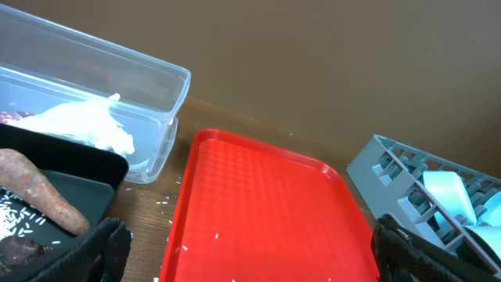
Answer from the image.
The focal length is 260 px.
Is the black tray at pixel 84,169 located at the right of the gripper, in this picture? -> No.
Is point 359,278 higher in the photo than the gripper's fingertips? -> No.
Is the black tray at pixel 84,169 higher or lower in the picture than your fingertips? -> The black tray at pixel 84,169 is higher in the picture.
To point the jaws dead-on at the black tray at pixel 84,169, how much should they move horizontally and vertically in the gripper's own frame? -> It's 19.1 centimeters left and 8.3 centimeters down in the gripper's frame.
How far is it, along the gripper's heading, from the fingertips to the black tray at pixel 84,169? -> 17.4 centimeters along the approach axis.
